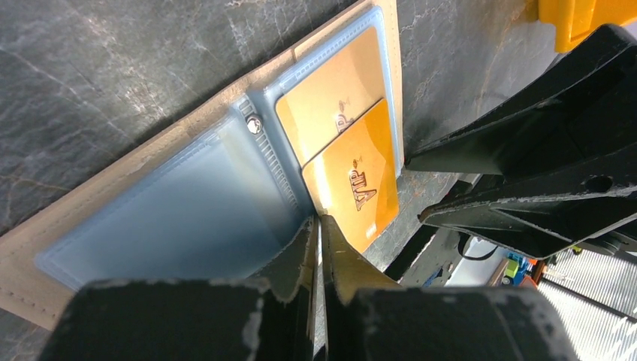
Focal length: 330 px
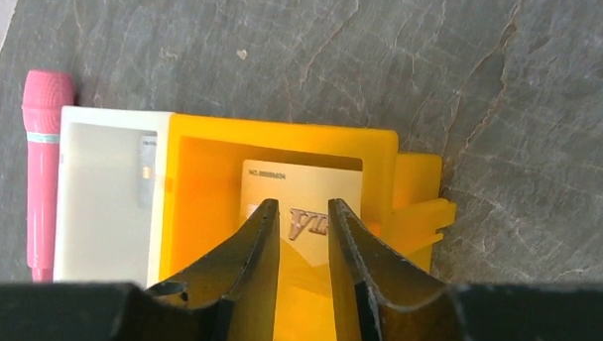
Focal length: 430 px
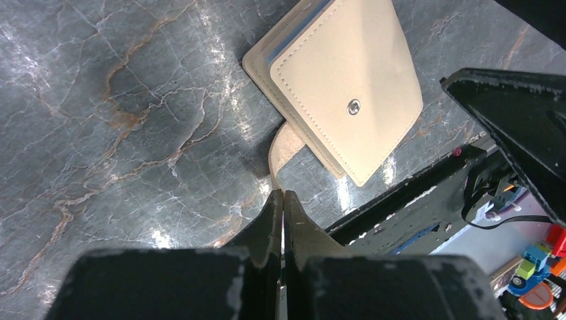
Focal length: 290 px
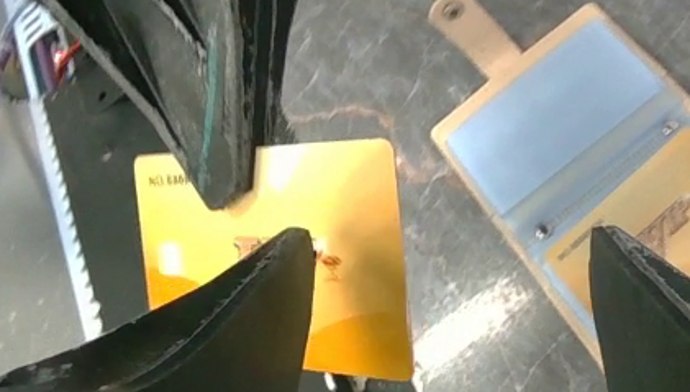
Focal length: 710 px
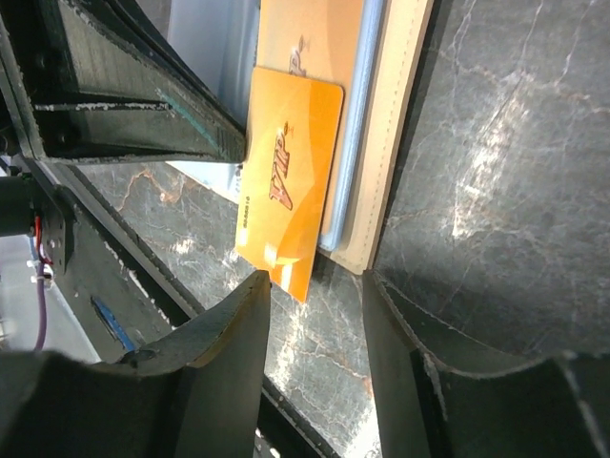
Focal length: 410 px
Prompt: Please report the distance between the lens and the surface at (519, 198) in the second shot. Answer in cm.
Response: About 18.7cm

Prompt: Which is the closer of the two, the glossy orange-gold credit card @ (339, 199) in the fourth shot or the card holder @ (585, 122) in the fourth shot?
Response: The glossy orange-gold credit card

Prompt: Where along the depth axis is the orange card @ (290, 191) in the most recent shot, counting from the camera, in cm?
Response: About 16.5cm

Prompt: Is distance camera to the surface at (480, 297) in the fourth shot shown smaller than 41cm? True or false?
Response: True

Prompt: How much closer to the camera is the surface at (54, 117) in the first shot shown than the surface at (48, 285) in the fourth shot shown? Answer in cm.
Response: 38.5cm

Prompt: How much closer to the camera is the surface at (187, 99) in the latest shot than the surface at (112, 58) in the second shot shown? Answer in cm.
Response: 23.2cm

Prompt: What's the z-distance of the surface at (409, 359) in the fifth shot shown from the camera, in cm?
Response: About 7.1cm

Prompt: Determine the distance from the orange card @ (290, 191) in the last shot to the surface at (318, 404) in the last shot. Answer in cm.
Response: About 9.5cm

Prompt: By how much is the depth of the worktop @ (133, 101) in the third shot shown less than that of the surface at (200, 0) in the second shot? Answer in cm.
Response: 20.0cm

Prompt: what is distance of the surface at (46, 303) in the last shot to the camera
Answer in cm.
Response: About 50.3cm

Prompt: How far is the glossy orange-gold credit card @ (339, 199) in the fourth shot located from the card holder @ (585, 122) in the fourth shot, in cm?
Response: About 18.5cm

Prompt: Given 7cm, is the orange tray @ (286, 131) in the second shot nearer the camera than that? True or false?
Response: False

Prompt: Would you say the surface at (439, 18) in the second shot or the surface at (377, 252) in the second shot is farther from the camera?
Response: The surface at (439, 18) in the second shot

